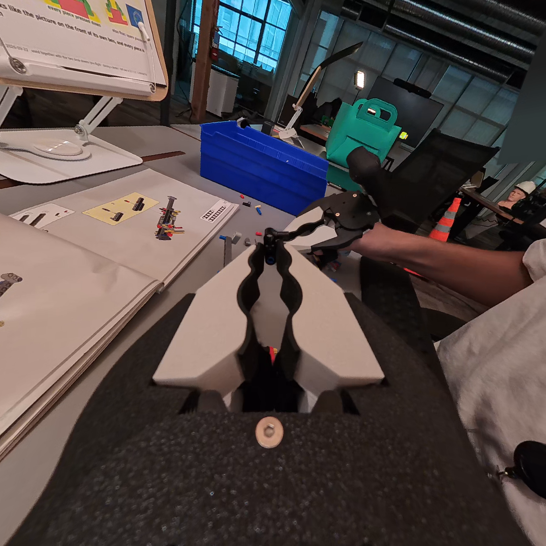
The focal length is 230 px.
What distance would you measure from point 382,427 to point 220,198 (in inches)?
18.38

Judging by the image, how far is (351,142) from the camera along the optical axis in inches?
47.31

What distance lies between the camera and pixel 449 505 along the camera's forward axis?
40mm

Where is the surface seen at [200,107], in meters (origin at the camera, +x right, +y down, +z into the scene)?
(-1.197, -2.735, 3.789)

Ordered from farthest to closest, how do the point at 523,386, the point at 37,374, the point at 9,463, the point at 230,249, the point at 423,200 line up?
the point at 423,200 → the point at 230,249 → the point at 523,386 → the point at 37,374 → the point at 9,463

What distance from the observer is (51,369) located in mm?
161

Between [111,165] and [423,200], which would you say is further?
[423,200]

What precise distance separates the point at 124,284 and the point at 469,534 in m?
0.264

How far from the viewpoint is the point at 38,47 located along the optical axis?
259mm

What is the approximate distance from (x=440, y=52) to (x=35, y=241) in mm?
7233

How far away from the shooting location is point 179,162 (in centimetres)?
54.3

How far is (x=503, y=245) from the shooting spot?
274.1cm

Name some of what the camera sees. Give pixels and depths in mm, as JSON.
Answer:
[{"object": "blue pin", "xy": [258, 210], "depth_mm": 482}]

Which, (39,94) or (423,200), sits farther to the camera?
(39,94)

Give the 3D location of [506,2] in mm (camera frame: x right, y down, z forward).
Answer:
(3425, -3954, 3355)

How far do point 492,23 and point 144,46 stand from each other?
20.355 ft

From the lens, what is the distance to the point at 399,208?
3.945 feet

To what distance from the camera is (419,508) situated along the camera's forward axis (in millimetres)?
40
